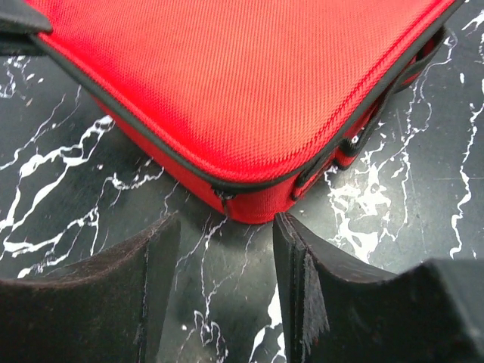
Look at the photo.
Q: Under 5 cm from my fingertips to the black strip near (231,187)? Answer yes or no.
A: Yes.
